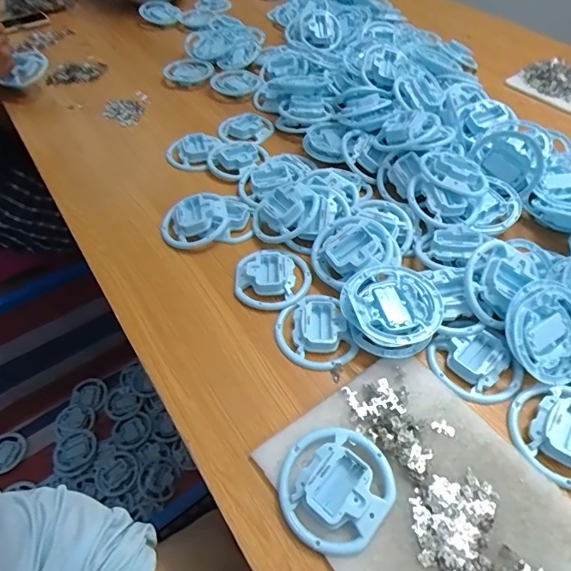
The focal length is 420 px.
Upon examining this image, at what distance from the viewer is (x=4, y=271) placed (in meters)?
0.972

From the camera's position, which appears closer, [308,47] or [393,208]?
[393,208]

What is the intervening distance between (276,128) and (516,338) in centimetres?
55.1

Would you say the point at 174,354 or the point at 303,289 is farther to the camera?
the point at 303,289

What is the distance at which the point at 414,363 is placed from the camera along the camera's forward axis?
1.548 feet

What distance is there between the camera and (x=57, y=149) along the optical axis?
965mm

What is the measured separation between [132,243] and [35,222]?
0.441 meters

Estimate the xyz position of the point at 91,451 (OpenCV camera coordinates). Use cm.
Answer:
(-48.8, 42.0, 105.6)

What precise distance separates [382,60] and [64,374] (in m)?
1.060

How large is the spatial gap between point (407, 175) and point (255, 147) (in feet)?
0.852

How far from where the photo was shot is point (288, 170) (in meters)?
0.656

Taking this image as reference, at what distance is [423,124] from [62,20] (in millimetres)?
1000

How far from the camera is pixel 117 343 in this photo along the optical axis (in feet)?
3.806

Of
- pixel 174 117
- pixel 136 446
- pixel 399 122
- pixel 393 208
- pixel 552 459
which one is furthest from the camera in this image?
pixel 136 446

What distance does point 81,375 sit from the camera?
1.151 meters

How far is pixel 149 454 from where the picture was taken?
3.500 feet

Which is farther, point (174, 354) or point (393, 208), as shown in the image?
point (393, 208)

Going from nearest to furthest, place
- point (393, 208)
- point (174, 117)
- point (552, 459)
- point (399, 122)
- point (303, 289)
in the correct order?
point (552, 459) < point (303, 289) < point (393, 208) < point (399, 122) < point (174, 117)

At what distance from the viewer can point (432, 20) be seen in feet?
4.405

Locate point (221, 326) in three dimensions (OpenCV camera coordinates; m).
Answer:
(-0.080, 0.051, 0.521)

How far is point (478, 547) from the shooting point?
356mm

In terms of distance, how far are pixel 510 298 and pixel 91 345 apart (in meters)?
1.003

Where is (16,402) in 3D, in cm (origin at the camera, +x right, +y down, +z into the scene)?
(-69.0, 29.8, 107.3)
